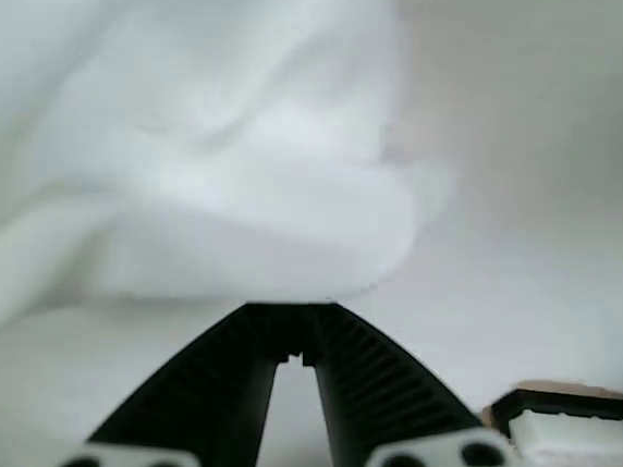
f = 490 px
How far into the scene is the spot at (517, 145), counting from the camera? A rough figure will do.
~14 cm
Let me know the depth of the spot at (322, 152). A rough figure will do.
~15 cm
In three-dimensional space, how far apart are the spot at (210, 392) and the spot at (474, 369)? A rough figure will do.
~12 cm
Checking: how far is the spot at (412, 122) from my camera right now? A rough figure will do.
~14 cm
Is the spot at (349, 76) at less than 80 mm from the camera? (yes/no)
No
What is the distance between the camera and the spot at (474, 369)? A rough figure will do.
~19 cm
